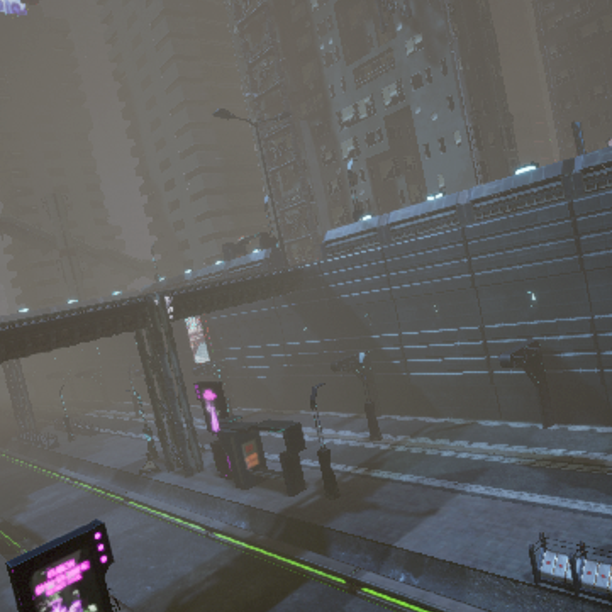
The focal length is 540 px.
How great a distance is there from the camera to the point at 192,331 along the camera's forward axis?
56057 mm

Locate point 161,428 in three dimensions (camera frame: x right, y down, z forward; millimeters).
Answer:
(-9846, 8325, 35995)

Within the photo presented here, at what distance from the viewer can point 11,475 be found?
159 feet

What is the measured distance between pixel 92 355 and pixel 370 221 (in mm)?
52905

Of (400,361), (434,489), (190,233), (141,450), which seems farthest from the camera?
(190,233)

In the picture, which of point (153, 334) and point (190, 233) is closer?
point (153, 334)

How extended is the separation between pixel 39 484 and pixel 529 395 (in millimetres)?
38348

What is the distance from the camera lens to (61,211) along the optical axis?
246 feet

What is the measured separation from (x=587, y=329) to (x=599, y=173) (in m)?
7.83

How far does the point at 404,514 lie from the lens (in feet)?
78.4

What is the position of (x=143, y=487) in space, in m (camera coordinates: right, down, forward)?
(-11.21, 12.46, 36.13)

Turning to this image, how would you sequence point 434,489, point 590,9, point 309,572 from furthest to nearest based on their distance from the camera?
point 590,9 → point 434,489 → point 309,572

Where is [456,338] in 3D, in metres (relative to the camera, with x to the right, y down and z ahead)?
(9.29, 2.07, 34.50)

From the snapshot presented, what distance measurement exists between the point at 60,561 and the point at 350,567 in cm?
1214

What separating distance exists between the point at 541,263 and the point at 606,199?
4.36 metres

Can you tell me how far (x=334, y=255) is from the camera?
41.4 m

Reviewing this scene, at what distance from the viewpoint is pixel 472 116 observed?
47.6 metres

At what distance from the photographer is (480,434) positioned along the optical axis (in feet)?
105

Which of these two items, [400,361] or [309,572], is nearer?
[309,572]

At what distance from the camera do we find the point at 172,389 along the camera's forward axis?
34.3 m

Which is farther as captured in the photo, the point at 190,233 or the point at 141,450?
the point at 190,233

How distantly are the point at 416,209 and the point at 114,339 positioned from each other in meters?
47.6

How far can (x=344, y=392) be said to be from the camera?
42352 millimetres
